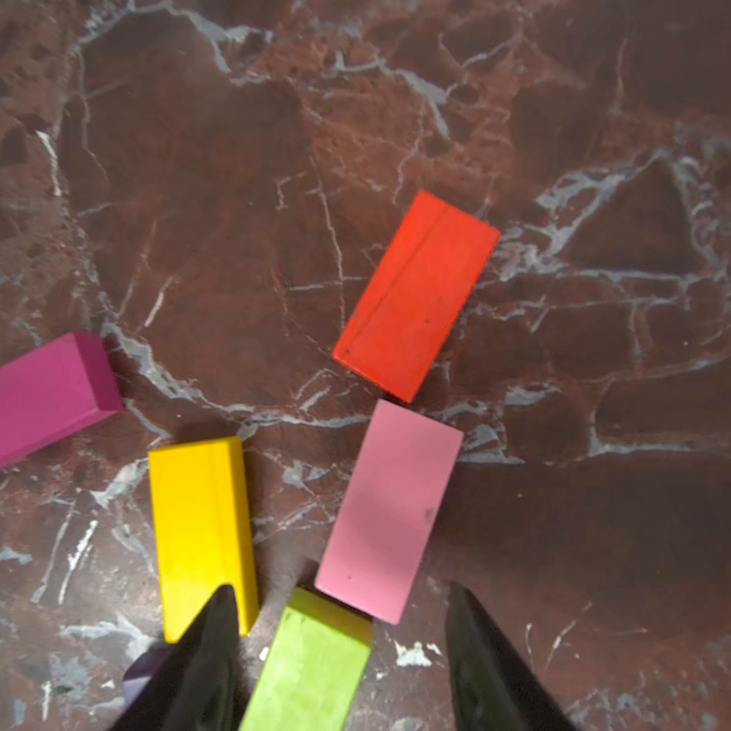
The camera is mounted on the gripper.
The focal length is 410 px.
<question>Shift needed to aim at the lime bar @ [311, 658], excluding any forward motion?</question>
<answer>Shift it 9 millimeters left and 48 millimeters down.</answer>
<question>In this picture, how far from the camera is the lime bar @ [311, 658]?</question>
<answer>Approximately 131 millimeters.</answer>
<question>Which direction, left or right, aligns the end effector with the pink bar @ [391, 505]?</question>
<answer>The answer is right.</answer>
<question>How far does the hand need to go straight ahead to be even with the pink bar @ [391, 505]?</question>
<answer>That'd be 36 millimeters.</answer>
<question>Are my fingertips within 200 millimeters of the yellow bar @ [203, 532]?</question>
<answer>Yes.</answer>
